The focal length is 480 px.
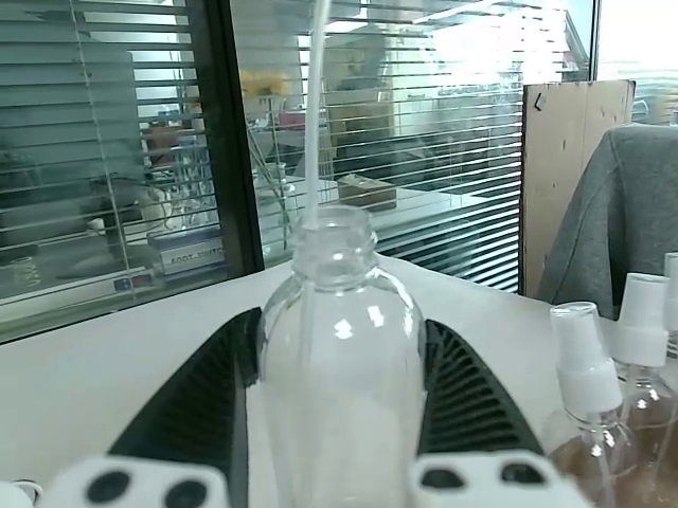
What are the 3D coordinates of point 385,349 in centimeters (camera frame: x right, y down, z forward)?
(0.9, 2.4, 12.0)

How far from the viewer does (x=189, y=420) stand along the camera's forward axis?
0.308ft

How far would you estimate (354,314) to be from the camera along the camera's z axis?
11.8 cm

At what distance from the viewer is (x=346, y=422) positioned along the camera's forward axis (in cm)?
12.2

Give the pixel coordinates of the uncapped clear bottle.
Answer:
[339, 359]

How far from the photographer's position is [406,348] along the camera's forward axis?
0.123 m

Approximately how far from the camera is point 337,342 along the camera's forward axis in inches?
4.62

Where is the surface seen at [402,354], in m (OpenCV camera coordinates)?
(0.014, 0.026, 0.123)

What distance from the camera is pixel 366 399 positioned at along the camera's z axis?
0.121m

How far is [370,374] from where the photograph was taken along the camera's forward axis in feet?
0.392

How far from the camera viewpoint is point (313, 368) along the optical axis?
11.8cm

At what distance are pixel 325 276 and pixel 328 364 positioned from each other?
2.2 cm
